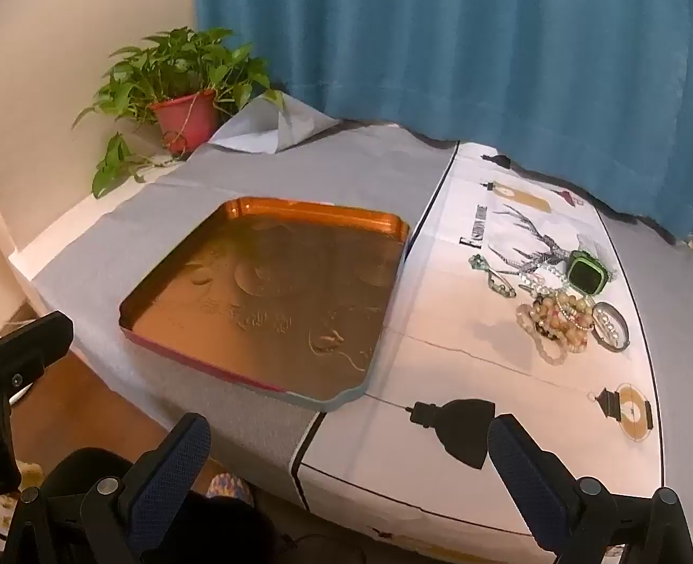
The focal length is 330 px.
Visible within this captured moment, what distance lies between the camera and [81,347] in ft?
0.95

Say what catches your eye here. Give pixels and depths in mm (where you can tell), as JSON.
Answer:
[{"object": "empty orange metal tray", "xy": [315, 212], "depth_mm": 417}, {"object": "heaped bead bracelets", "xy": [560, 324]}]

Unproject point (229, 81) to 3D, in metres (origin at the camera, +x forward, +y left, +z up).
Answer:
(0.558, 0.239, 0.421)

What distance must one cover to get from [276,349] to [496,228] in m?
0.34

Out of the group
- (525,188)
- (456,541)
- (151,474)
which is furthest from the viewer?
(525,188)

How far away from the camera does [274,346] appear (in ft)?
0.87

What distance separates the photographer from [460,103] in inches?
22.72

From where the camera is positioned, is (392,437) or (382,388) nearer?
(392,437)

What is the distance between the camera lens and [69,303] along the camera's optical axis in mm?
303

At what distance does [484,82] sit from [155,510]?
2.491 feet

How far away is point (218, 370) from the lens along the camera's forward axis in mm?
234

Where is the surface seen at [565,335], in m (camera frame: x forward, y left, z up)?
(0.275, -0.221, -0.048)

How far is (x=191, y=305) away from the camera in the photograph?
301 millimetres

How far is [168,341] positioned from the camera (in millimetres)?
267

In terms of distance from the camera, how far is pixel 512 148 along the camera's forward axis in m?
0.58

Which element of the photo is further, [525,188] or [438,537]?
[525,188]

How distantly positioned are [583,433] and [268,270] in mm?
340

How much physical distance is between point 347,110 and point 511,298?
0.57m
